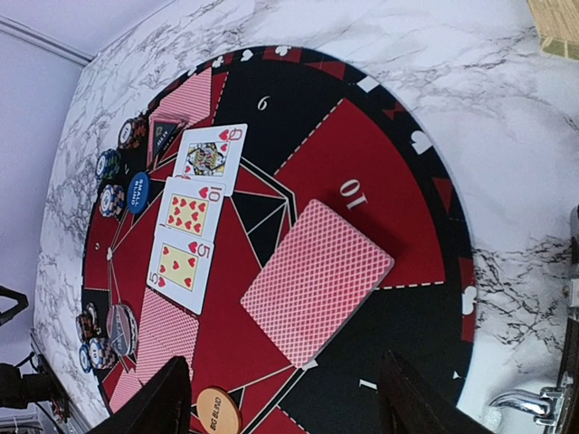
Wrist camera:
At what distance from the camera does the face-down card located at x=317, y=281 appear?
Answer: 0.182 m
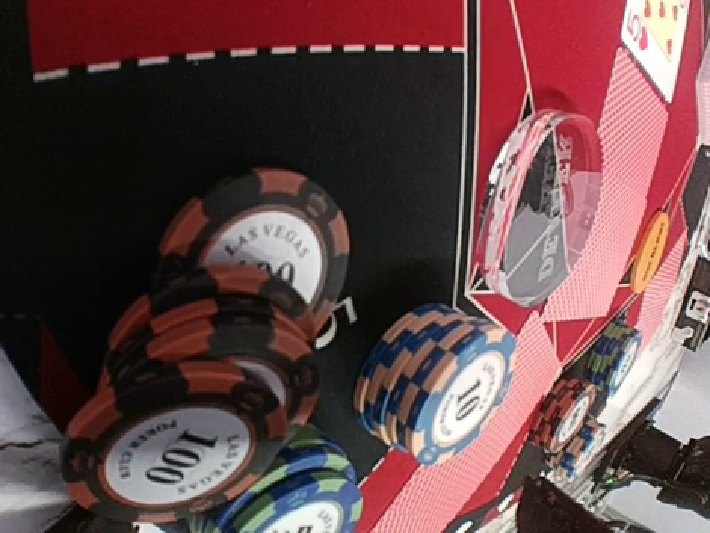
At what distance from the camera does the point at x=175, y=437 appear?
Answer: 0.074 m
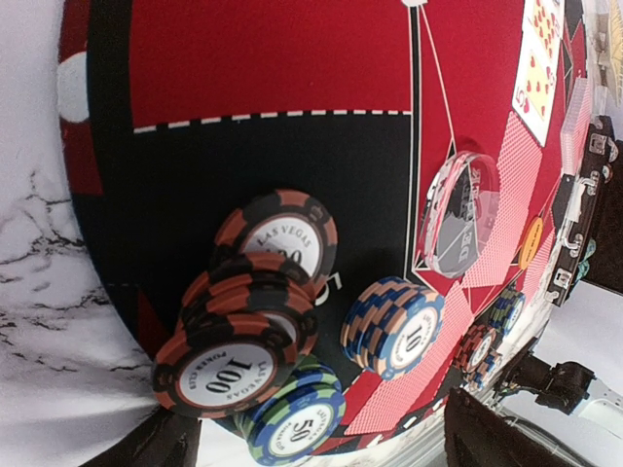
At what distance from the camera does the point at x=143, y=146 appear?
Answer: 0.061 m
